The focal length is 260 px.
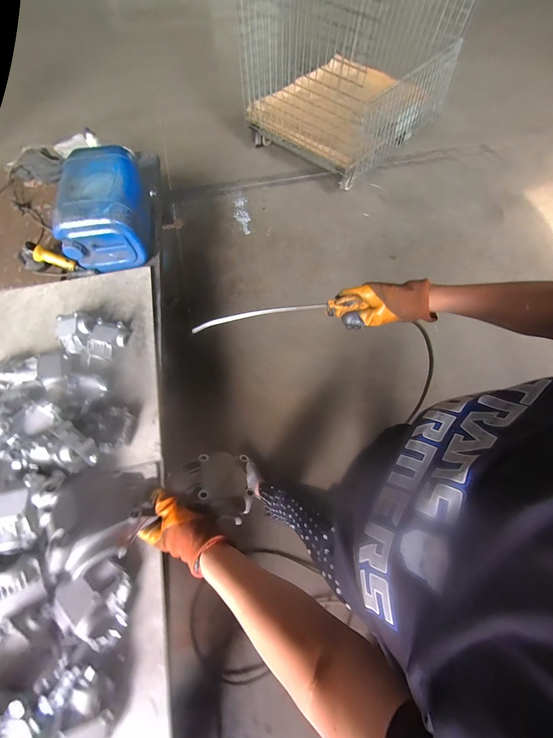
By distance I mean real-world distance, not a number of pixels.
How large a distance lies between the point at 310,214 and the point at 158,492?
195.2 cm

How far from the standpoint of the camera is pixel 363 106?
1.46 metres

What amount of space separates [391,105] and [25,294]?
2.28 meters

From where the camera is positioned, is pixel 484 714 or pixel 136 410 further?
pixel 136 410

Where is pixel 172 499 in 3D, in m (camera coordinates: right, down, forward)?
(-0.166, 0.209, 0.413)

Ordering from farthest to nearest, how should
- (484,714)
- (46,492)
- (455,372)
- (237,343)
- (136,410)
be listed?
(237,343)
(455,372)
(136,410)
(46,492)
(484,714)

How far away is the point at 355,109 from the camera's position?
147.7cm

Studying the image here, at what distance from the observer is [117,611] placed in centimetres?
64.0

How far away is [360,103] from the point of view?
1.44 m

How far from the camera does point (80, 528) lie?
348 millimetres

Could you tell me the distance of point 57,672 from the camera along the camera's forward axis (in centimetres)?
60.1

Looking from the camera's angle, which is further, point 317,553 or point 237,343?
point 237,343

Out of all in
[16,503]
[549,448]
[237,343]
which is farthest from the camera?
[237,343]

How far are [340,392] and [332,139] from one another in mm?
1661

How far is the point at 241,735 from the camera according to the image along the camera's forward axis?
849 mm

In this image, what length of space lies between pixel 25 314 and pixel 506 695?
4.756 feet

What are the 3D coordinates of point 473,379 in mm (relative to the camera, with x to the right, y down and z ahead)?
(940, 51, 1230)

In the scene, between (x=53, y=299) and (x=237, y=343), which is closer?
(x=53, y=299)

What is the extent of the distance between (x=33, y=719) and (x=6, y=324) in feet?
3.72

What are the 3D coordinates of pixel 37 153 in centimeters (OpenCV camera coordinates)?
(-112.8, -101.9, 122.1)

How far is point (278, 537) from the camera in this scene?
3.546 ft

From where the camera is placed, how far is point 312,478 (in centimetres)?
137.4

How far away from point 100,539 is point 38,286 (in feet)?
3.92
